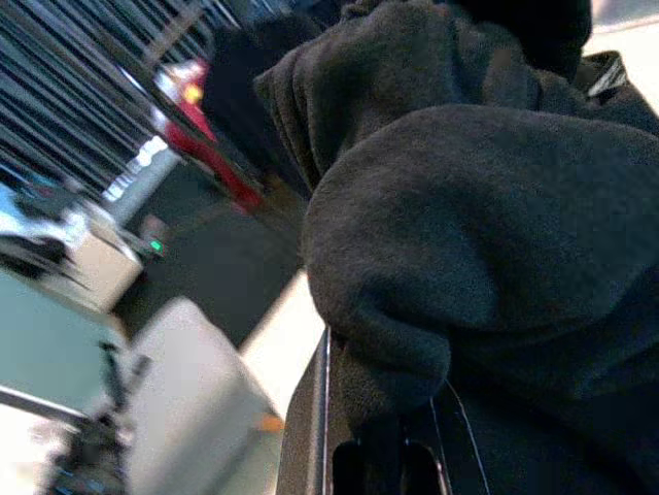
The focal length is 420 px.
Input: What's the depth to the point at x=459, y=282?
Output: 6.2cm or so.
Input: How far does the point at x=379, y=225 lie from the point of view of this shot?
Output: About 6.3cm from the camera.
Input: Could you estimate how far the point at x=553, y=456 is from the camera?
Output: 8.0cm from the camera.
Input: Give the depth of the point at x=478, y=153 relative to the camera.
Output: It's about 6.1cm away.
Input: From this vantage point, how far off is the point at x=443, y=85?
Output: 7.7cm from the camera.
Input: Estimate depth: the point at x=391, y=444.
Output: That's 6.5cm.
